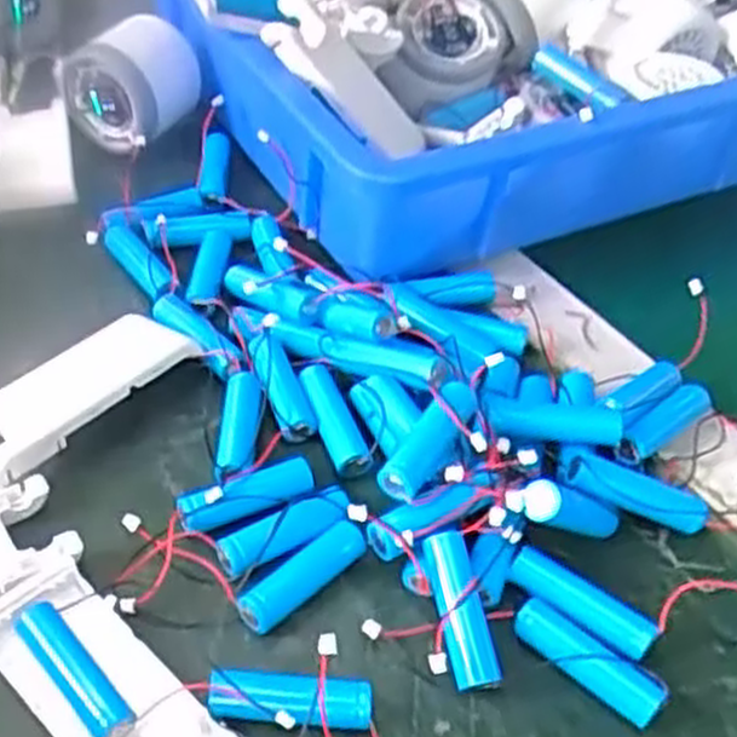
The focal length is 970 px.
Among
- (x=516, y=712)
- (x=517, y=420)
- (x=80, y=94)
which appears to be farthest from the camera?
(x=80, y=94)

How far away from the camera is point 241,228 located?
0.460 metres

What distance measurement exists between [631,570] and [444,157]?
171 mm

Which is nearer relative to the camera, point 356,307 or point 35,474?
point 35,474

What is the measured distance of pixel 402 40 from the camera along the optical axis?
19.52 inches

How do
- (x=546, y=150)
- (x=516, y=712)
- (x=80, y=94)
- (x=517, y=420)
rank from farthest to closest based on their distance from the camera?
(x=80, y=94) > (x=546, y=150) > (x=517, y=420) > (x=516, y=712)

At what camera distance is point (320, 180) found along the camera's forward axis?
43.5cm

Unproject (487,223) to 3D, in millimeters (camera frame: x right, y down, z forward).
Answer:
(52, -65, 446)

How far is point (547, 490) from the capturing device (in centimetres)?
33.2

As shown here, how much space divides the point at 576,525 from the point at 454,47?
0.276 meters

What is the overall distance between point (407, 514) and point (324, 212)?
16.6 centimetres

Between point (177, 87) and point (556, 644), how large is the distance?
375mm

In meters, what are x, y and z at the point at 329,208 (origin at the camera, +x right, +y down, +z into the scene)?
(-0.018, -0.072, 0.438)

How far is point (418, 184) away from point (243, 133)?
15.6 centimetres

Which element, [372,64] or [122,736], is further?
[372,64]

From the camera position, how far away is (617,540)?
1.211ft

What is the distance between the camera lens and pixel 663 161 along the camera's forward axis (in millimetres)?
478

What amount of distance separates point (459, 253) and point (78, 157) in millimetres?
227

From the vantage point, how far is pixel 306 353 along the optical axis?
1.334ft

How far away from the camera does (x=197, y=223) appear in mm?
456

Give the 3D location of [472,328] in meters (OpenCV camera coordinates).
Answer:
(0.043, -0.017, 0.421)

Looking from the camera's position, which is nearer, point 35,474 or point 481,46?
point 35,474

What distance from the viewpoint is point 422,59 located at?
50.8cm
